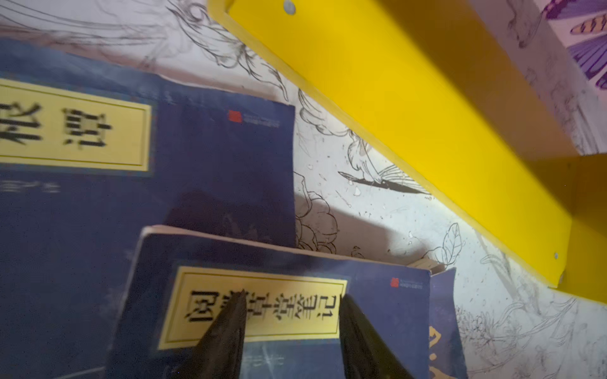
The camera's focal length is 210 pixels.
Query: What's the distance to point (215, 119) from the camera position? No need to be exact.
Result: Point (215, 119) appears at a camera distance of 12 centimetres.
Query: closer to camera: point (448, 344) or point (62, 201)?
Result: Weighing point (448, 344) against point (62, 201) for camera distance, the nearer is point (62, 201).
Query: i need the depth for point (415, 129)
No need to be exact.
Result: The z-distance from the camera to point (415, 129) is 20 centimetres.
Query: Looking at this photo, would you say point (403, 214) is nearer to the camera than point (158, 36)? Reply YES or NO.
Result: NO
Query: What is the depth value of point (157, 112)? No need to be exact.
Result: Looking through the camera, point (157, 112) is about 11 centimetres away.
